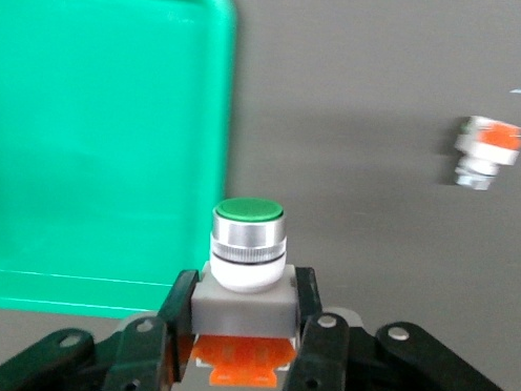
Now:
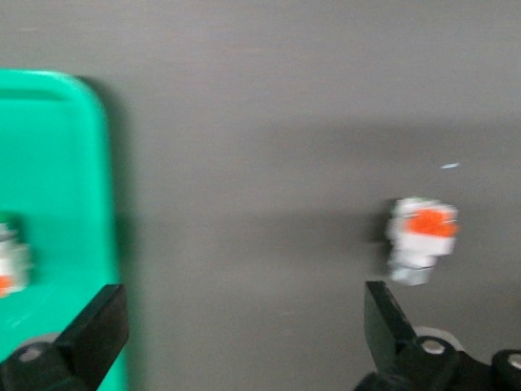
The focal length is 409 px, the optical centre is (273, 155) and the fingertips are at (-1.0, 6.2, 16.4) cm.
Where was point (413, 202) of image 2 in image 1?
[483, 119]
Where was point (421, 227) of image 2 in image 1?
[491, 139]
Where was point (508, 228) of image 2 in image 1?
out of view
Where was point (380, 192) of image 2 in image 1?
[455, 109]
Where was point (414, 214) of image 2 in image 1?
[485, 128]
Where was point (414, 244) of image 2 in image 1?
[482, 154]
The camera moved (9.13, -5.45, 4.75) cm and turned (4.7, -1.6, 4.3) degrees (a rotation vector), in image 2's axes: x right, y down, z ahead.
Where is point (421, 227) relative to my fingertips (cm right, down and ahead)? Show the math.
In image 1: (491, 139)
Lens distortion: small
Without the rotation = (491, 139) rotated by (-4.7, 1.6, -4.3) degrees = (505, 156)
Parallax in x = 505 − 421 = 84 px
Pixels from centre = 505 − 273 = 232 px
Depth = (focal length × move right − pixels from centre × move ahead) ÷ parallax = (409 × 9.13 − 232 × 4.75) ÷ 84 = (3734.17 − 1102) ÷ 84 = 2632.17 ÷ 84 = 31.3 cm
Right of the camera ≈ 11.5 cm
Down from the camera ≈ 5.5 cm
From the fingertips = (right, down, depth) − fingertips = (11.5, 5.5, 31.3) − (-1.0, 6.2, 16.4) = (12.5, -0.7, 14.9) cm
Between the fingers? no
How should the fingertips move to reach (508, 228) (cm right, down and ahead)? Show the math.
In image 1: out of view, so can't triangulate
Depth by eye ≈ 33.5 cm
Right of the camera ≈ 19.5 cm
Down from the camera ≈ 6.0 cm
From the fingertips = (right, down, depth) − fingertips = (19.5, 6.0, 33.5) − (-1.0, 6.2, 16.4) = (20.5, -0.2, 17.1) cm
Between the fingers? no
